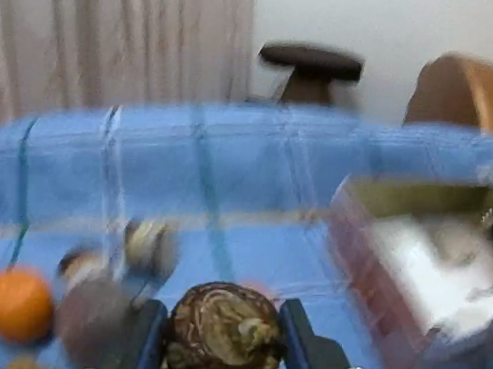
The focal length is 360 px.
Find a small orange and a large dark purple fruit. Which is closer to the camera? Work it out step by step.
Small orange: pixel (18, 295), depth ≈ 17.6 cm
Large dark purple fruit: pixel (224, 344), depth ≈ 9.9 cm
Depths: 9.9 < 17.6
Closer to the camera: large dark purple fruit
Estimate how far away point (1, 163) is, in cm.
27.7
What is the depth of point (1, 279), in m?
0.180
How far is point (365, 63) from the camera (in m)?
2.166
